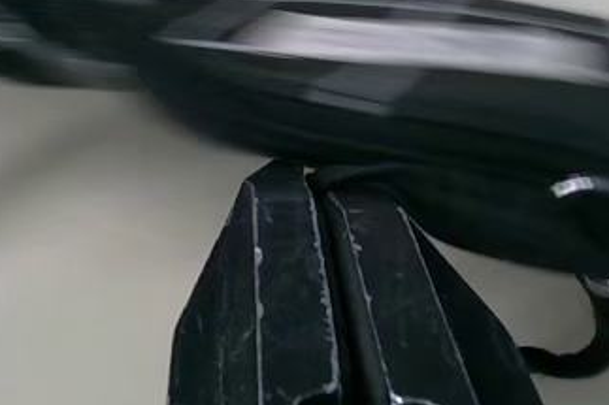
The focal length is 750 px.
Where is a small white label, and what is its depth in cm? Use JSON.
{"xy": [391, 42], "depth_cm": 10.8}
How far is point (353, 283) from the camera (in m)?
0.07
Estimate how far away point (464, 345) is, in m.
0.06
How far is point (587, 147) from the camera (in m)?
0.09
